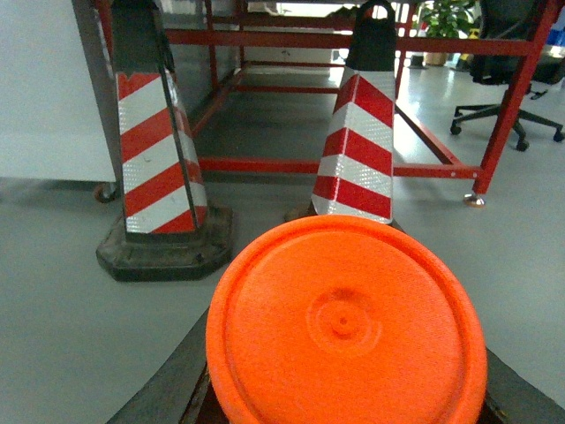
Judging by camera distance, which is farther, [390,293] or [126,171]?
[126,171]

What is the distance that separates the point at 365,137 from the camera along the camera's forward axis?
0.913m

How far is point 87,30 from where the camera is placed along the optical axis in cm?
101.2

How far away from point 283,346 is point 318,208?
1.005 metres

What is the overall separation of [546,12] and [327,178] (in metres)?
0.792

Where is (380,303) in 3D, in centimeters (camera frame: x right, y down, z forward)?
(1.7, 1.5, 6.5)

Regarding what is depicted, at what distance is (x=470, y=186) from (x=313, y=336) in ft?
5.396

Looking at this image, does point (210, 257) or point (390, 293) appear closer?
point (390, 293)

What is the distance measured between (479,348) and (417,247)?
0.021 meters

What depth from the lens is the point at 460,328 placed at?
0.207ft

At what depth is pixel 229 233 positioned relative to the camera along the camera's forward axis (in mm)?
1054

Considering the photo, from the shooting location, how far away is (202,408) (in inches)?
2.46

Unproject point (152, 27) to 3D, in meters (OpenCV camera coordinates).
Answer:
(-0.299, -0.425, 0.774)

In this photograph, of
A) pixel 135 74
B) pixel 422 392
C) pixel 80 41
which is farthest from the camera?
pixel 80 41

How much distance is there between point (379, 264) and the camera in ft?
0.216

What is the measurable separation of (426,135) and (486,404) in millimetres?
1746

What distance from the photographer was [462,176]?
4.285 feet

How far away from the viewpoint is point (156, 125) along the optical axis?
847 millimetres

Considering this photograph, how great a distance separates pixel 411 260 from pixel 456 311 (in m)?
0.012

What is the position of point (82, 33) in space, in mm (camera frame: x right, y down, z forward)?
(-580, -531, 995)

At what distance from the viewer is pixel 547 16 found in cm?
101.6

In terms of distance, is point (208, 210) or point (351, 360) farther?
point (208, 210)

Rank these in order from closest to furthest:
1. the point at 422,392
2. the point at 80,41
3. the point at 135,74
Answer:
the point at 422,392 → the point at 135,74 → the point at 80,41
